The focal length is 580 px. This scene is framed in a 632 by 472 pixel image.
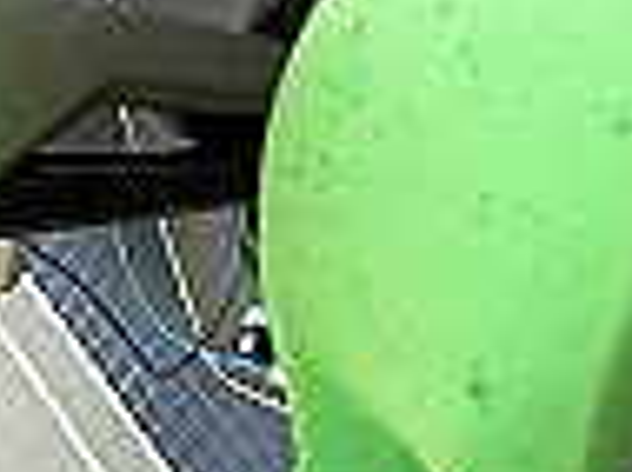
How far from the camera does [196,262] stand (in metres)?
0.550

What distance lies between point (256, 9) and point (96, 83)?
1.124 ft

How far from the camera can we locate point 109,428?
113.9cm

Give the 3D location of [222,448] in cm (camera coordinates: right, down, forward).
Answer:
(-14.5, 33.9, 94.0)

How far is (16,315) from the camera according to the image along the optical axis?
1.234 meters

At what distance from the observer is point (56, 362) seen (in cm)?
119.3

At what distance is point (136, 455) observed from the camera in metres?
1.121

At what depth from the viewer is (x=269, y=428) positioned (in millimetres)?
864

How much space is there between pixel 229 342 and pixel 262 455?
0.433 m

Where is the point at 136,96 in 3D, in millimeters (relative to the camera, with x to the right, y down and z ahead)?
(-64, -50, 219)

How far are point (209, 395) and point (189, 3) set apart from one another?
60.1 cm

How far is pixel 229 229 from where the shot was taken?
52.2 cm

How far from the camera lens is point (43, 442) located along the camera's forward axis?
1080mm

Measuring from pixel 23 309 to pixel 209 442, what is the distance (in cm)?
54.0
